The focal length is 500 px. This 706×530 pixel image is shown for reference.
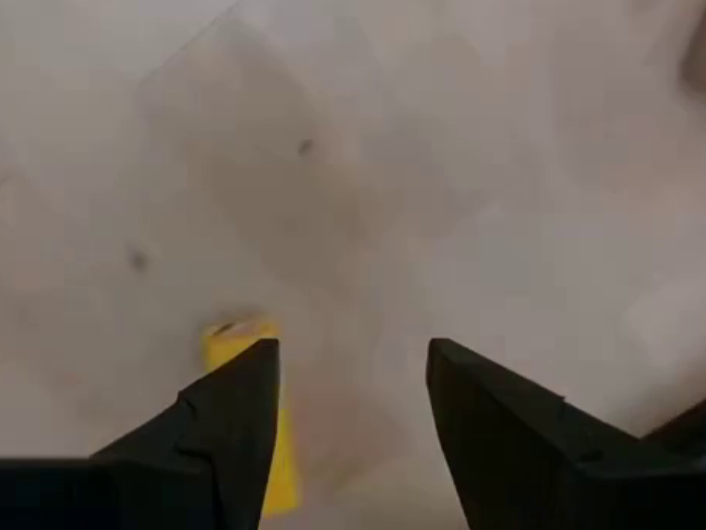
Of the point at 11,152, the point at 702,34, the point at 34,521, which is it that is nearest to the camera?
the point at 34,521

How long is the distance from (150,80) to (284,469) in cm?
14.4

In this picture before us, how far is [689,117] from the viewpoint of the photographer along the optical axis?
181 mm

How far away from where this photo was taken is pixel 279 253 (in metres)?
0.17

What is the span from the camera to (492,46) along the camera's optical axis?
163mm

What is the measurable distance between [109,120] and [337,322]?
0.10 meters

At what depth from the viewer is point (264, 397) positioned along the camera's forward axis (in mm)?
81

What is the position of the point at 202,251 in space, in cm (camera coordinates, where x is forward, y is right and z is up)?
(16.6, -5.1, 0.4)

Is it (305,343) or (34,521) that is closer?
(34,521)

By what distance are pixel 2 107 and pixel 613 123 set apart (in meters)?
0.20

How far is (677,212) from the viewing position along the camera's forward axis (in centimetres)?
19.2

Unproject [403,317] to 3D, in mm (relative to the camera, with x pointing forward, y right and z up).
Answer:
(186, 18, -20)

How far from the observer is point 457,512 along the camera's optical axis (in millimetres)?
217

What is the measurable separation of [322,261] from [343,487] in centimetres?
9.9

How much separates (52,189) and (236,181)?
59 millimetres

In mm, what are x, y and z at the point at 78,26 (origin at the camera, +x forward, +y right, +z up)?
(140, -81, 70)

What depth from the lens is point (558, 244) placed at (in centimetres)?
18.7

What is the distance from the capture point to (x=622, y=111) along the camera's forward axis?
6.95 inches

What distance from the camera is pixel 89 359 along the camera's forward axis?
170 mm

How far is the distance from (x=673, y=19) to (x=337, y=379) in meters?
0.17

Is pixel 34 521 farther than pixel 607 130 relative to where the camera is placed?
No

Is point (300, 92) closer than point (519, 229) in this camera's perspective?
Yes

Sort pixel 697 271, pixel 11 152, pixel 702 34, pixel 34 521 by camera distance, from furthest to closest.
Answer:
pixel 697 271 → pixel 702 34 → pixel 11 152 → pixel 34 521
